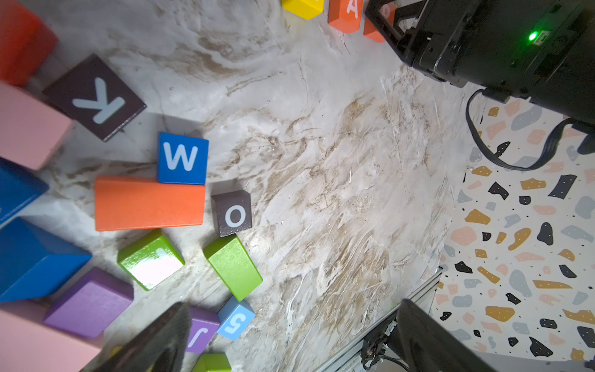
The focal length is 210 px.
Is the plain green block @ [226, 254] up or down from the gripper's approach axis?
You'd move down.
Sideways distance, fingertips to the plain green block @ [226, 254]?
Should be 5.7 cm to the left.
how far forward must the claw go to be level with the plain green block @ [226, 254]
7.3 cm.
